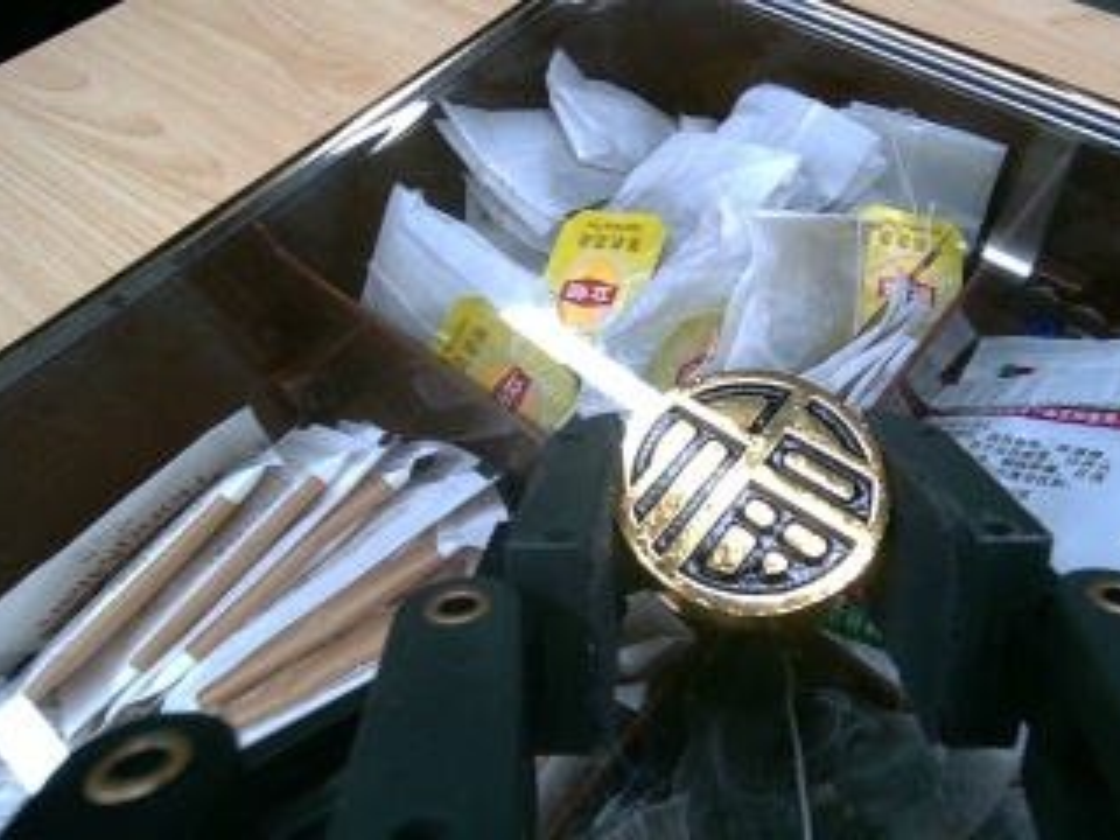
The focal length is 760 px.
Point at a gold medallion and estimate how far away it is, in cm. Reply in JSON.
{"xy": [754, 481], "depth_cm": 8.7}
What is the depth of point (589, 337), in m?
0.149
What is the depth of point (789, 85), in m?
0.194
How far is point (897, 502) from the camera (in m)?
0.085
